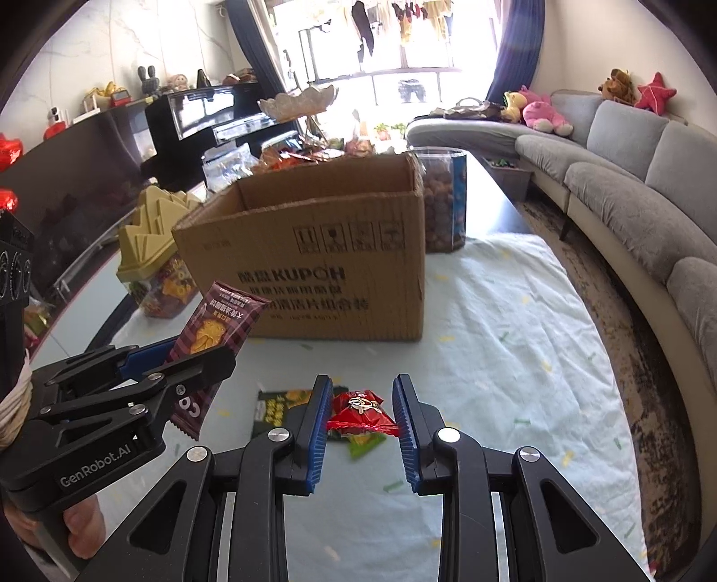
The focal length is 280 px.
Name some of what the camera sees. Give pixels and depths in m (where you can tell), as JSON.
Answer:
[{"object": "table", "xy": [515, 336], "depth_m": 0.255}, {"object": "grey sofa", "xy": [636, 178]}, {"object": "small red candy packet", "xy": [360, 413], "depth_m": 0.103}, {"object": "green snack packet", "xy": [278, 410], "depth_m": 0.222}]

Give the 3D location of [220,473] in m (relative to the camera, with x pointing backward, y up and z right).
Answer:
(-0.061, -0.047, -0.041)

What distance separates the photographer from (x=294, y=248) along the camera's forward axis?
0.209 m

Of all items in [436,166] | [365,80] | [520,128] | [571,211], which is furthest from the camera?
[365,80]

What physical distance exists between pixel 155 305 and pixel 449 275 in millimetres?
443

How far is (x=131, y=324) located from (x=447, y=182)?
55.8 centimetres

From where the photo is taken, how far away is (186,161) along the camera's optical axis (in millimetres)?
1339

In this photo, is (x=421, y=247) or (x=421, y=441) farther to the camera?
(x=421, y=247)

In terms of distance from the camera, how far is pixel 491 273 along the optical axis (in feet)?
1.104

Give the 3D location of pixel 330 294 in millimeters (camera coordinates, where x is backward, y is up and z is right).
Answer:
(-239, 12, -28)

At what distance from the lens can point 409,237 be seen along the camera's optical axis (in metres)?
0.190

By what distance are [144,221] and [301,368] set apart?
342mm

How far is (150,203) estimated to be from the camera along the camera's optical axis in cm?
31.9

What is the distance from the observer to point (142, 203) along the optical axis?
314 millimetres

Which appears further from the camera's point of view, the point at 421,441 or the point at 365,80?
the point at 365,80

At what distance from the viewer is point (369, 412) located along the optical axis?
0.104 meters

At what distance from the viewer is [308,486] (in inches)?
2.54

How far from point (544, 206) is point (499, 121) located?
0.877 m
